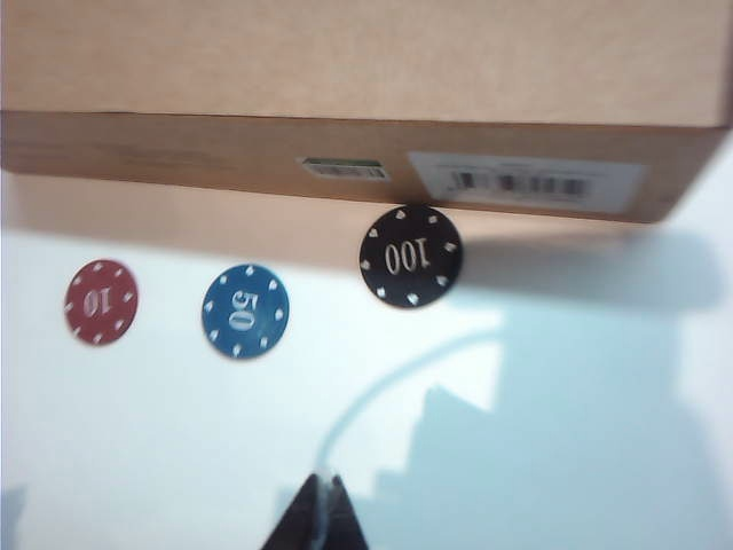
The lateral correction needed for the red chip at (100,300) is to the left.
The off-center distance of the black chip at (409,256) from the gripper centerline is 2.0 cm to the right.
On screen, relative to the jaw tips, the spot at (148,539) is lower.
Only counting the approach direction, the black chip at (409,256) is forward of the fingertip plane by 10.2 cm.
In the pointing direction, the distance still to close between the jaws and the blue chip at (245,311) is 10.4 cm.
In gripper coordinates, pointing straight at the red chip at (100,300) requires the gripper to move down.
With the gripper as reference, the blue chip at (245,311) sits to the left.
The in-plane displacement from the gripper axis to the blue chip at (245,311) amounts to 4.4 cm to the left and 3.8 cm down.
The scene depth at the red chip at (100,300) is 22.9 cm.
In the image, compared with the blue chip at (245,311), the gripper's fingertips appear lower.
